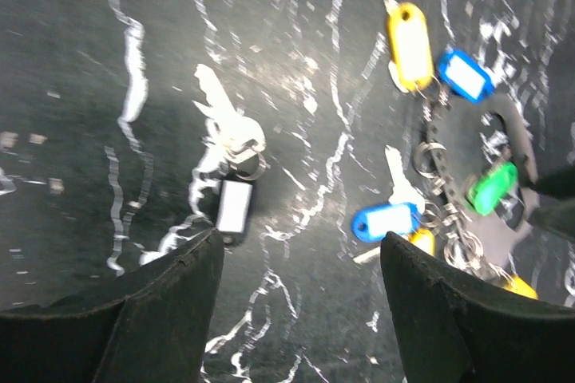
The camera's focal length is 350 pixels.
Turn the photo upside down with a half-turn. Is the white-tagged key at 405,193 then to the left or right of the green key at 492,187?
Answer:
right
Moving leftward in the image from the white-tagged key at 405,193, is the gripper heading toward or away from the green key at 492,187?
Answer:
away from
